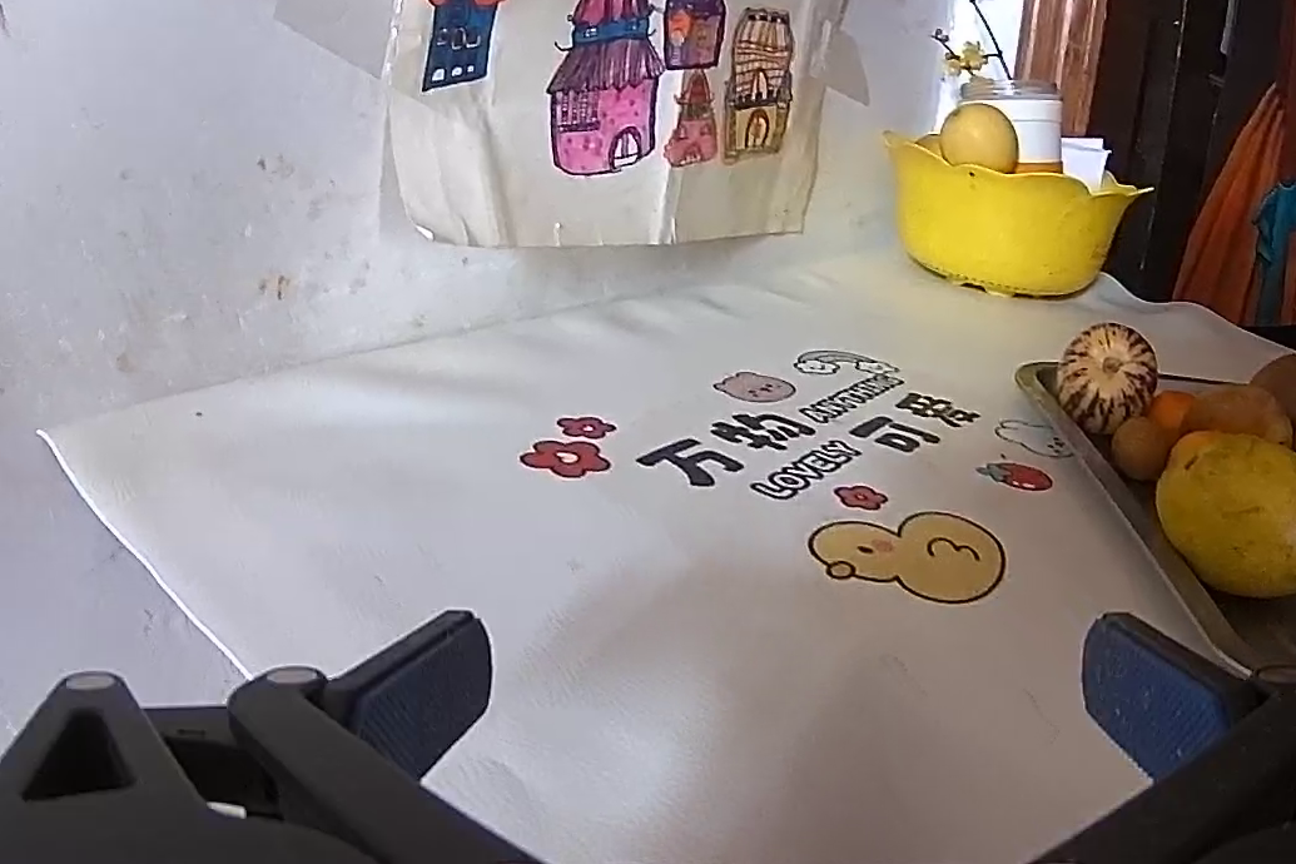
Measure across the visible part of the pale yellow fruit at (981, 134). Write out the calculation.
Actual size ~ 5.5 cm
Edges: (940, 128), (1018, 141)
Size in the image = sqrt((1018 - 940)**2 + (141 - 128)**2) = 79 px
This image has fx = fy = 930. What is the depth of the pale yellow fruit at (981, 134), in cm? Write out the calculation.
Distance = focal length * actual size / size in the image = 930 * 5.5 / 79 = 64.7 cm
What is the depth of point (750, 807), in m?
0.178
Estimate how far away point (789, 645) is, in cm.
23.6
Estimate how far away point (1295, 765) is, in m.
0.073
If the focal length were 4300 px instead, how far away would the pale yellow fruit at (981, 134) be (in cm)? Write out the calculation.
Distance = focal length * actual size / size in the image = 4300 * 5.5 / 79 = 299.4 cm
